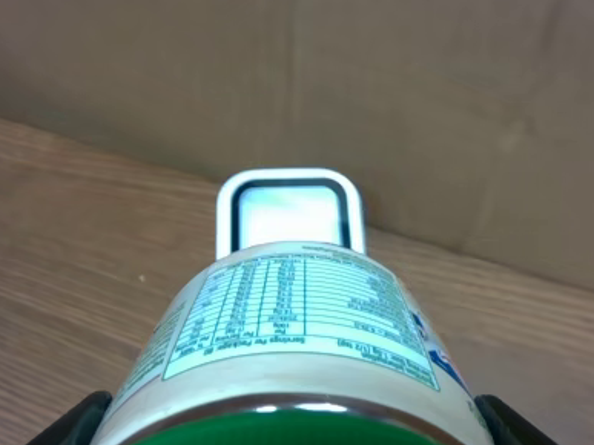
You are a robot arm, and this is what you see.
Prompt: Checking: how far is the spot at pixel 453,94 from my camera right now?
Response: Estimated at 30.2 cm.

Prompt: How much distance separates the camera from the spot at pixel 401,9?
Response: It's roughly 28.2 cm from the lens.

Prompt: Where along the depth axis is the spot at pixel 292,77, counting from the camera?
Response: Roughly 34.6 cm.

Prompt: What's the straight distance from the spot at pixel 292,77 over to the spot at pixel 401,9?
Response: Somewhere around 9.1 cm.

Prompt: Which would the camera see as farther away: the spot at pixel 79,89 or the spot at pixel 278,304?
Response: It would be the spot at pixel 79,89.

